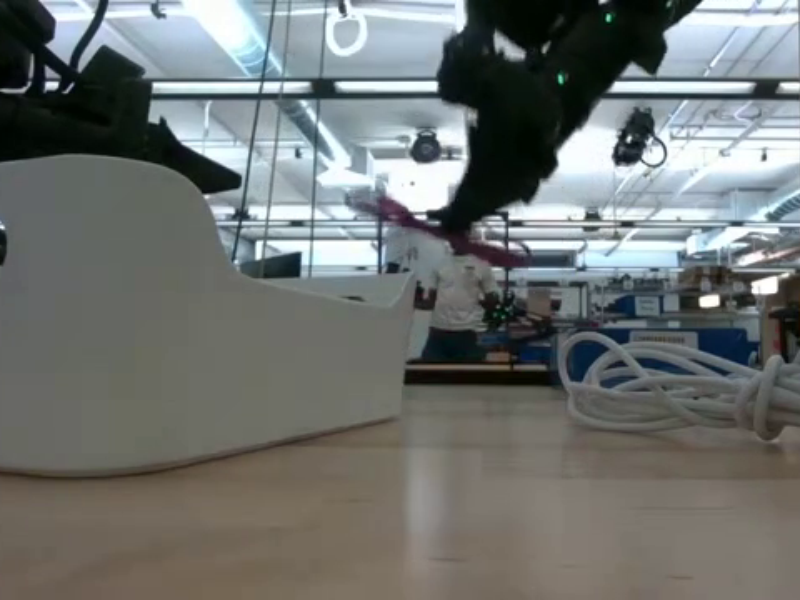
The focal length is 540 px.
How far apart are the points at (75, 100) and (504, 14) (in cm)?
33.6
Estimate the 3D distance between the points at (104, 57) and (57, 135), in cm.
7.8
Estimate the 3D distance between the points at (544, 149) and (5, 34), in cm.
40.6
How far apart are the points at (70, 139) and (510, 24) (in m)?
0.346
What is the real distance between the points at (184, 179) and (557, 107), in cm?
32.7
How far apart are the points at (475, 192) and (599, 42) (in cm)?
13.8
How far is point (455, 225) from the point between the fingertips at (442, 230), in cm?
1.3
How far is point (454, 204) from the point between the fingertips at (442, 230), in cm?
2.3
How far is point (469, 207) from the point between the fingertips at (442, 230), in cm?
2.8
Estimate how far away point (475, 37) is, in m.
0.377
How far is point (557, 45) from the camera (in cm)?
39.6
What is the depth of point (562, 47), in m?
0.393
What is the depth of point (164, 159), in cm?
45.6
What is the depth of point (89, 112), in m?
0.424
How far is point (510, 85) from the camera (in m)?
0.322
